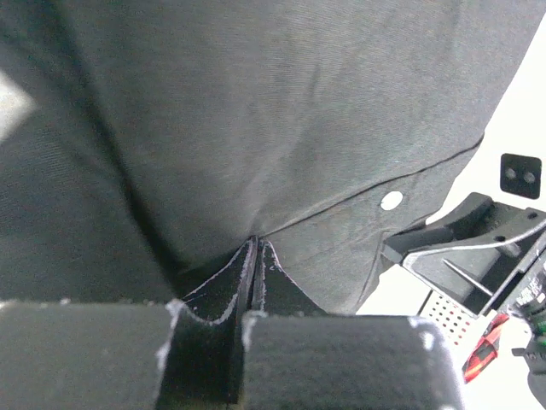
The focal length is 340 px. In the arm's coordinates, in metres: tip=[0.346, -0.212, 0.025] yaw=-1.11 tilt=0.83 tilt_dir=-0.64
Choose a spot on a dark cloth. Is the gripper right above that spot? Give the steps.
Dark cloth: pixel (194, 127)
Where the gripper would land: (258, 246)
Offset right in the image ≈ -0.027 m
Offset up in the image ≈ 0.062 m
Image right, in the arm's axes = (cos(yaw), sin(yaw)) = (cos(-1.11), sin(-1.11)) = (0.445, -0.896)
Image up, in the arm's axes = (-sin(yaw), cos(yaw)) = (0.896, 0.445)
Move = offset right * image right + offset up * image up = -0.027 * (0.445, -0.896) + 0.062 * (0.896, 0.445) = (0.044, 0.052) m
Target = tip + move = (0.346, -0.212) + (0.044, 0.052) = (0.390, -0.160) m
Length of the move = sqrt(0.044^2 + 0.052^2) = 0.068 m
Lined up (within 0.02 m)? 0.068 >= 0.02, so no
